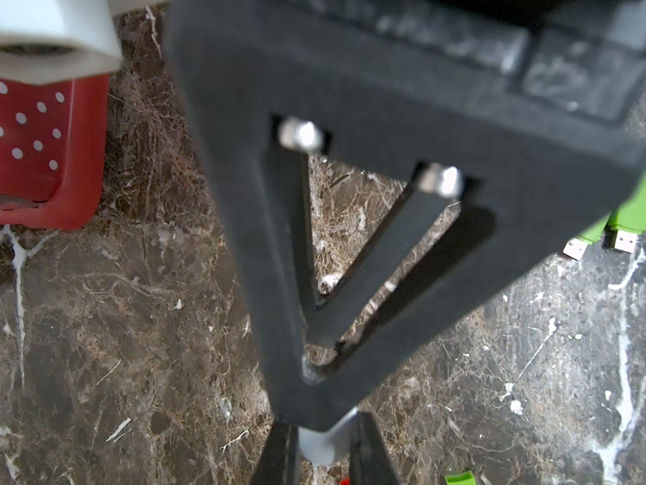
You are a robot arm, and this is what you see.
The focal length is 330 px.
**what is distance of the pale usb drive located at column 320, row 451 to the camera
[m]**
0.09m

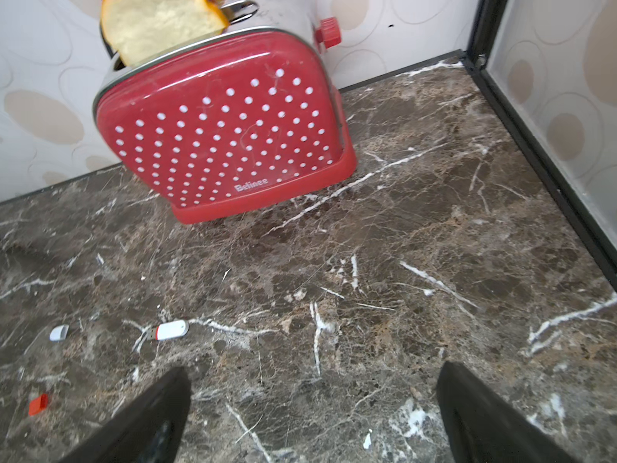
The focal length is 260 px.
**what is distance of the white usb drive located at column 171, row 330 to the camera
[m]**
0.33m

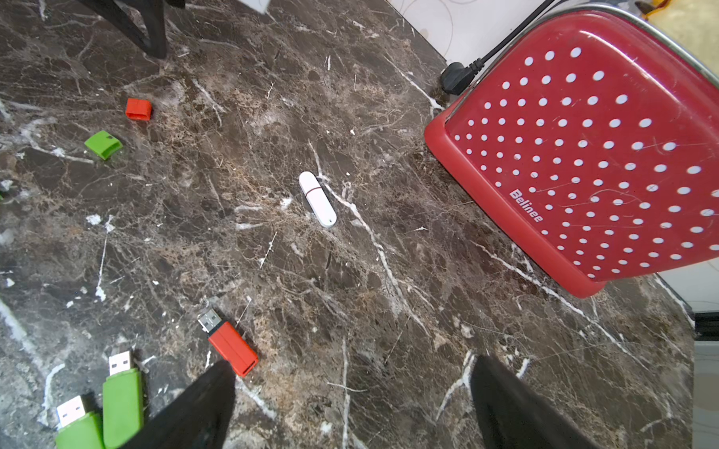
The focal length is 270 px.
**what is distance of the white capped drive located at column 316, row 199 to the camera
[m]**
0.27m

